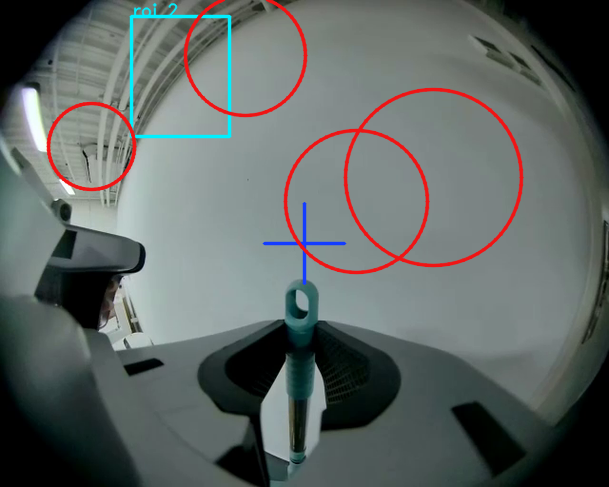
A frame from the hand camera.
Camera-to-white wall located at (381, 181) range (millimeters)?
137 mm
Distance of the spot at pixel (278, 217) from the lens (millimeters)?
185 mm
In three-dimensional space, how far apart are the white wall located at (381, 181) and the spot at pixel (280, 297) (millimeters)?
190 mm
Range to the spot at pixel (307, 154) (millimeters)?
166 mm
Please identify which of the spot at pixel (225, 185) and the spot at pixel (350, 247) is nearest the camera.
the spot at pixel (350, 247)
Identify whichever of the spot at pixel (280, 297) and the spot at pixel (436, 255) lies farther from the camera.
the spot at pixel (280, 297)
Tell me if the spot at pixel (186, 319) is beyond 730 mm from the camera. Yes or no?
no
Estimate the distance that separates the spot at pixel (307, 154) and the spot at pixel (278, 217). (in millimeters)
90 mm
